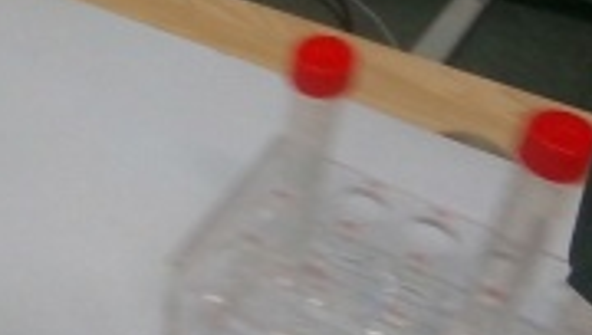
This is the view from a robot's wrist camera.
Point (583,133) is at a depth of 21 cm.
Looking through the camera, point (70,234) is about 32 cm away.
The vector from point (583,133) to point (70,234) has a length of 21 cm.
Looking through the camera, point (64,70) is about 41 cm away.
